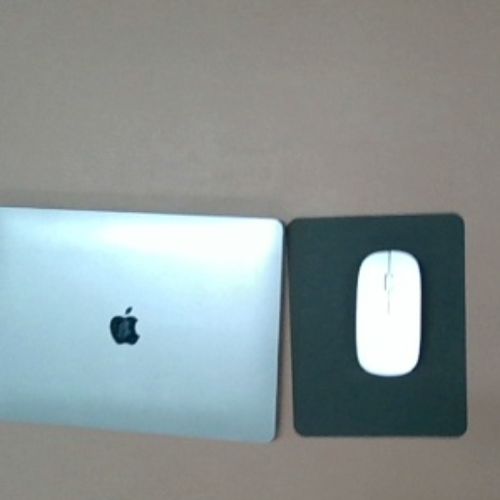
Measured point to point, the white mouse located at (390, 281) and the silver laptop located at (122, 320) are 26.0 cm apart.
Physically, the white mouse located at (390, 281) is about 11.5 cm in length.
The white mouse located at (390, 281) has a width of 5.8 cm.
